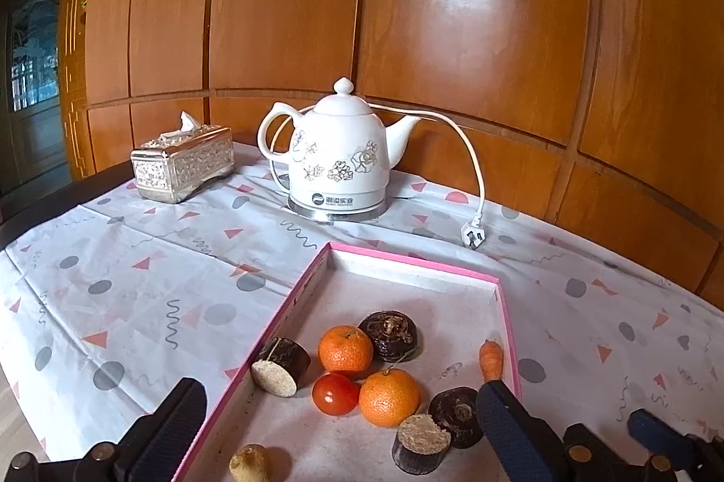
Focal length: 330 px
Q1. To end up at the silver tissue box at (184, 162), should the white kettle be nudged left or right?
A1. left

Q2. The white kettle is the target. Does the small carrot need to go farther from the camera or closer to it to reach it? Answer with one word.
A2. farther

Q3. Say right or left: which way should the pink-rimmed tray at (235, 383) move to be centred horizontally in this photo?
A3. right

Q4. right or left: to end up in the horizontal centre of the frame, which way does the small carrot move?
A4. left

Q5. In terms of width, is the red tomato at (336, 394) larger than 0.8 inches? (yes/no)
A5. yes

